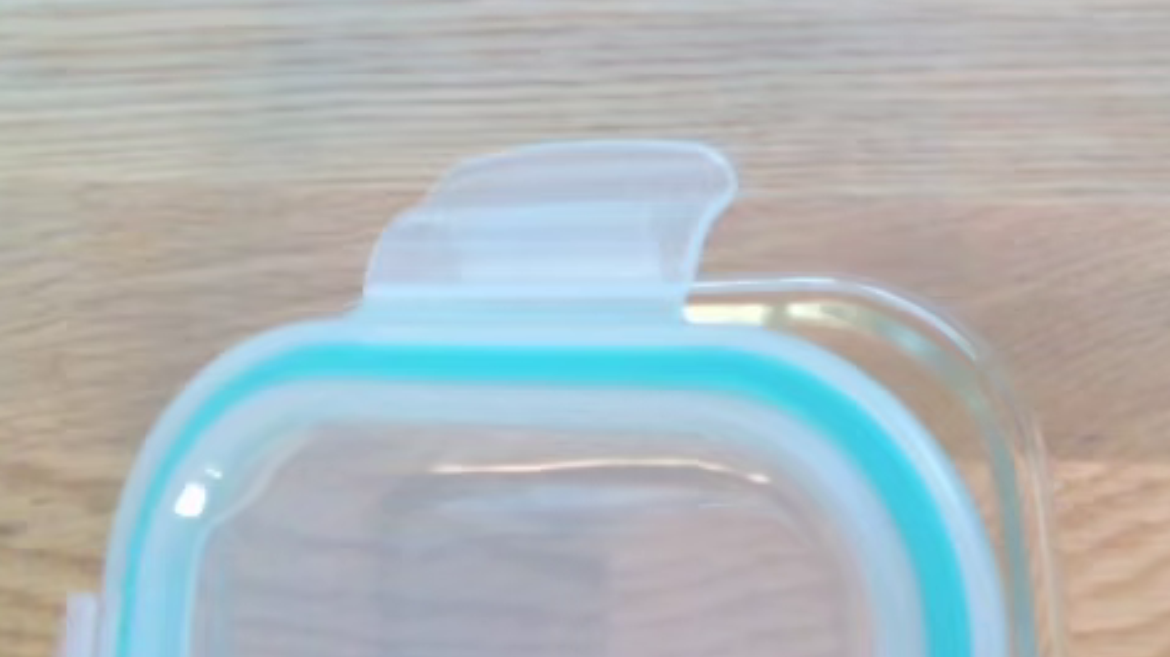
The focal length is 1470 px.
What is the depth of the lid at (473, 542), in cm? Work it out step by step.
True span ≈ 16.9 cm
Edges: (114, 542), (1045, 542)
Apparent span = 1045 - 114 = 931 px
Depth = focal length · true span / apparent span = 1470 · 16.9 / 931 = 26.7 cm
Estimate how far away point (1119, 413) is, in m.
0.284
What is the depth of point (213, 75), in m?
0.285
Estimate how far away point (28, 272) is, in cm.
27.5
